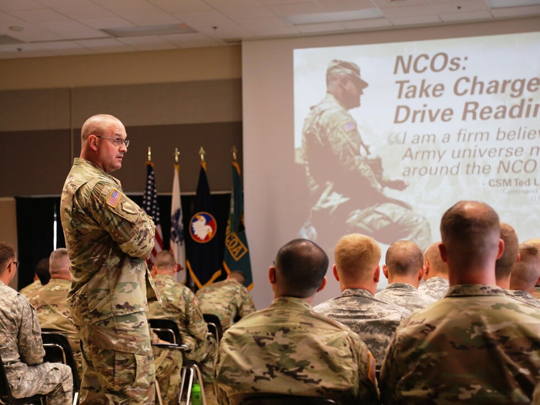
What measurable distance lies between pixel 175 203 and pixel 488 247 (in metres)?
7.30

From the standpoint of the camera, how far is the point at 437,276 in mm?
4091

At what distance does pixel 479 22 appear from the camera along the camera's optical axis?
8.31m

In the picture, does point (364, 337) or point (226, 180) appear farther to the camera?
point (226, 180)

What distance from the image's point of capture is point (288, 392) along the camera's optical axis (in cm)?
203

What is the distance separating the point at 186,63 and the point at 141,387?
713 centimetres

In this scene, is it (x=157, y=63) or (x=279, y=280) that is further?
(x=157, y=63)

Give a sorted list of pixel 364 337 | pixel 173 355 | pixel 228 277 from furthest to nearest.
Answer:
pixel 228 277 → pixel 173 355 → pixel 364 337

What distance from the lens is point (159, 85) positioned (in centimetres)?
961

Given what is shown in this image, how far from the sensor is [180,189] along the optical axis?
9458 millimetres

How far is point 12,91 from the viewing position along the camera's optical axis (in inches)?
393

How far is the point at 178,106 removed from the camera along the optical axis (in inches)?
376

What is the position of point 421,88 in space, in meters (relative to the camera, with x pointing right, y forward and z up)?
(1.86, 8.42, 1.40)

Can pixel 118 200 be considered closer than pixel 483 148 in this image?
Yes

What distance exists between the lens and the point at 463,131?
829 cm

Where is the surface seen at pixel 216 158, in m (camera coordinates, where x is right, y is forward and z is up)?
(-0.74, 9.40, 0.61)

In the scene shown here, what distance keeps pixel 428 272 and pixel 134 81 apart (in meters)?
6.55

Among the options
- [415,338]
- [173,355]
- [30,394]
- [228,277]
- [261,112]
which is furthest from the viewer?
[261,112]

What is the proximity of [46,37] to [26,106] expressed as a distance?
1356 mm

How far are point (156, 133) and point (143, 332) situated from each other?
22.2 ft

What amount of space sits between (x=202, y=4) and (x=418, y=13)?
251 centimetres

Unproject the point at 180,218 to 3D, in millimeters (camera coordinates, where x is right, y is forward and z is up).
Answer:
(-1178, 8943, -212)

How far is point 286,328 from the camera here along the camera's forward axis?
210cm
